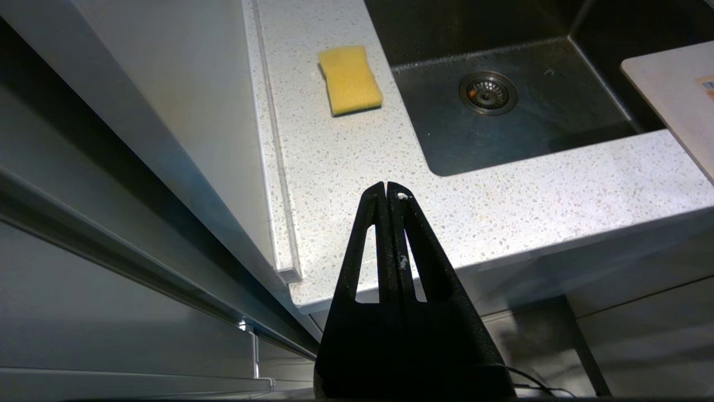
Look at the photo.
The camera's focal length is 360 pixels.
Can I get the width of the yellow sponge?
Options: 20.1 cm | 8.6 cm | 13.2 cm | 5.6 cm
5.6 cm

